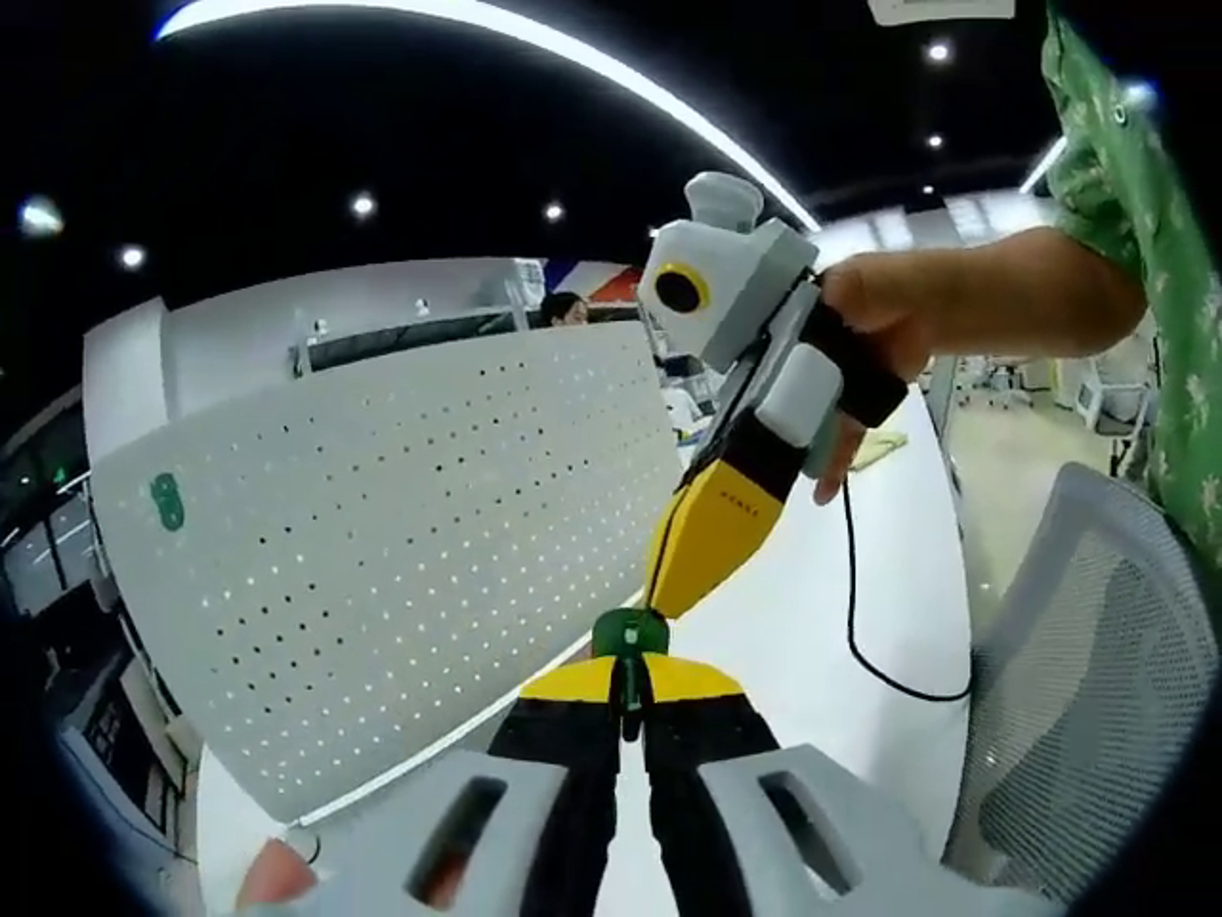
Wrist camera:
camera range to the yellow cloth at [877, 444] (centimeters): 81.5
